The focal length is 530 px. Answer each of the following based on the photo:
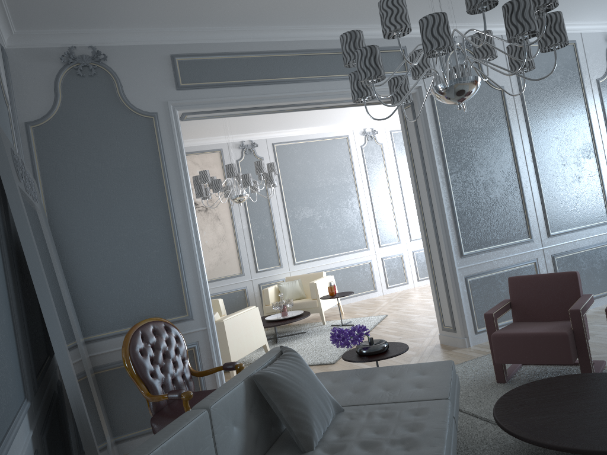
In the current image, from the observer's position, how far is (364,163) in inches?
329

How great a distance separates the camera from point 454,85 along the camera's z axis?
93.2 inches

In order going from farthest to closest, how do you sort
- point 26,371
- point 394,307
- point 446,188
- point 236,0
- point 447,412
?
1. point 394,307
2. point 446,188
3. point 236,0
4. point 447,412
5. point 26,371

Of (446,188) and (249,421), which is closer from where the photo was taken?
(249,421)

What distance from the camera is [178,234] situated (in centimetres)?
359

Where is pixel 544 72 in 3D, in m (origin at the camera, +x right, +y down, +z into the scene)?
(2.30, -1.39, 5.01)

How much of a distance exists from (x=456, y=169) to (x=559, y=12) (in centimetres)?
232

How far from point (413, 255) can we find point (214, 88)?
555cm

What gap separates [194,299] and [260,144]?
4464mm

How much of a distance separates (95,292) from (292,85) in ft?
6.74

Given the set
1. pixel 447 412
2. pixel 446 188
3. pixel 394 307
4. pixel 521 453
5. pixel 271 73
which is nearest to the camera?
pixel 447 412

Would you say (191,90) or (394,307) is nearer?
(191,90)

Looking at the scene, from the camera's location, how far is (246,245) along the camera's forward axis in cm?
752

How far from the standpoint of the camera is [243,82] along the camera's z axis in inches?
152

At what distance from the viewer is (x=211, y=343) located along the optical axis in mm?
3601

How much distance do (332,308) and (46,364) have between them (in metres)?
5.55

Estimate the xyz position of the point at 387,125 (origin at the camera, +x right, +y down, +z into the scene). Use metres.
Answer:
(1.37, -1.51, 8.58)

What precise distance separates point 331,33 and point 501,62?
1.73 metres

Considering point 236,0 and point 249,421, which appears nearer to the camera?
point 249,421

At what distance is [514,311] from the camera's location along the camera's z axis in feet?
11.9

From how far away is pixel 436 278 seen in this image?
4592 millimetres

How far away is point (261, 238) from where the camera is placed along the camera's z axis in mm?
7615

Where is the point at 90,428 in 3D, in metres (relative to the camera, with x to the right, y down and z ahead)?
(-0.80, 0.79, 1.98)
